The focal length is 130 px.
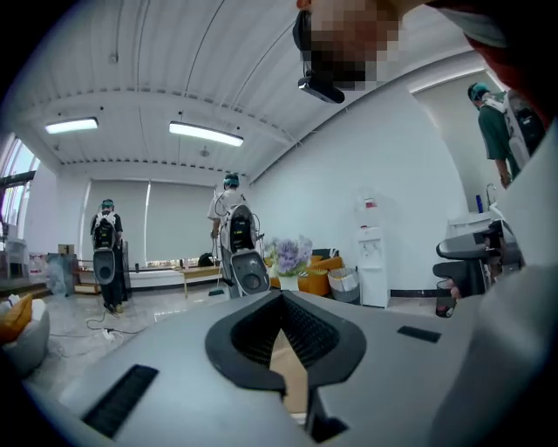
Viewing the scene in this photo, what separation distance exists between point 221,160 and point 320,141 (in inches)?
90.86

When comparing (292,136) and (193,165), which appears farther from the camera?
(193,165)

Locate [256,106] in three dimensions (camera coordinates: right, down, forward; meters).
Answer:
(-0.347, -1.877, 1.608)

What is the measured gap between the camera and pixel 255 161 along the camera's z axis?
314.0 centimetres

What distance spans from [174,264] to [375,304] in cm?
384.2

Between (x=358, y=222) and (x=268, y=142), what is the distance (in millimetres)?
2384

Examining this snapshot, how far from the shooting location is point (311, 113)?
1830mm

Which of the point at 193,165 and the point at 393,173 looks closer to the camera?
the point at 393,173

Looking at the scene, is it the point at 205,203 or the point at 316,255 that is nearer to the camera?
the point at 316,255

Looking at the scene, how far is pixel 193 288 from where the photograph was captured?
94.33 inches

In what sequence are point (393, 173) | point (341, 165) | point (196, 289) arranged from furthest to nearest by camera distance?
1. point (196, 289)
2. point (341, 165)
3. point (393, 173)

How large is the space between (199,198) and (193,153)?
1.17 metres

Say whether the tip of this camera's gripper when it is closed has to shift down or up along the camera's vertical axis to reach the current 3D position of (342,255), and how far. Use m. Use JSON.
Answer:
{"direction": "down", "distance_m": 0.372}

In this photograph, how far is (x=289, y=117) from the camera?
189.8cm

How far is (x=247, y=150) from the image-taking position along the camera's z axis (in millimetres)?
2686

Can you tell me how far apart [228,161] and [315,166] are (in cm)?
213.5

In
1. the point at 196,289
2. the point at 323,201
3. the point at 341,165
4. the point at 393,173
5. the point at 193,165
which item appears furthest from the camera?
the point at 193,165

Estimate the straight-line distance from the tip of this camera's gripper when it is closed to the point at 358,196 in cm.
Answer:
159.3

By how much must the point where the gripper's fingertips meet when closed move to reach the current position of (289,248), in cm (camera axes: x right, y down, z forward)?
(2.3, 1.4, 28.6)

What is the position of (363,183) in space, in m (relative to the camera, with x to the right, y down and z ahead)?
(1.119, -0.568, 1.529)

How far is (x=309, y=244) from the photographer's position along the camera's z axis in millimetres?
401

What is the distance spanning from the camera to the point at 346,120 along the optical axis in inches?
62.44

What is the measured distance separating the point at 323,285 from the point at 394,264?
898 mm

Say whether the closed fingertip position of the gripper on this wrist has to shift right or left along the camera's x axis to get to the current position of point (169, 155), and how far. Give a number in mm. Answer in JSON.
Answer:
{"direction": "left", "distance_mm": 2462}

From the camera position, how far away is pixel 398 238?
1.20 metres

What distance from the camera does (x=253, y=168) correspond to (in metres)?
3.43

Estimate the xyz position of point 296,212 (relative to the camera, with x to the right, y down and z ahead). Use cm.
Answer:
(34.3, -26.5, 249.8)
